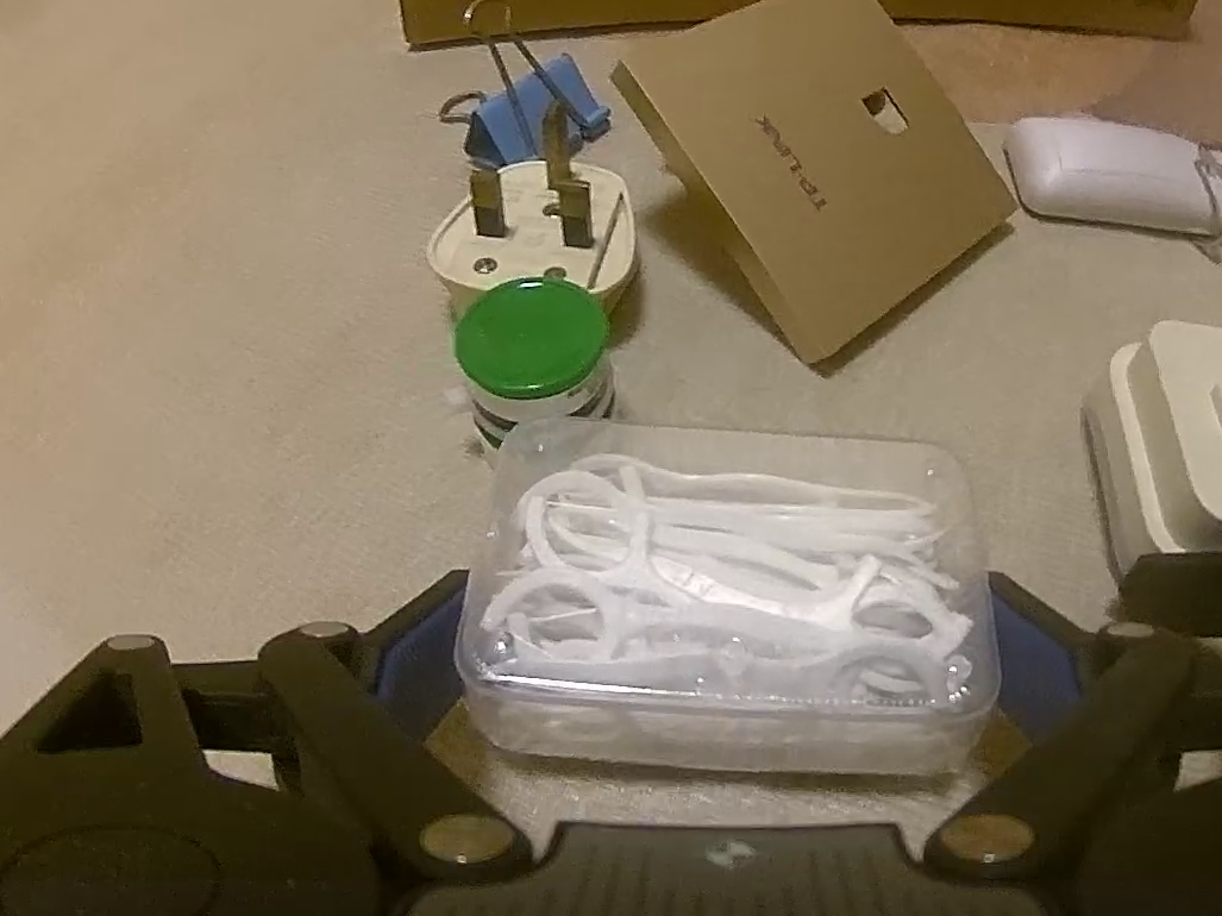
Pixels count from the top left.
<question>I want to know how far the blue binder clip located at (503, 127) is from the camera.</question>
<answer>0.239 m</answer>
<question>Grasp planning: width of the green lid?</question>
<answer>0.030 m</answer>
<question>Say the depth of the green lid.</question>
<answer>0.168 m</answer>
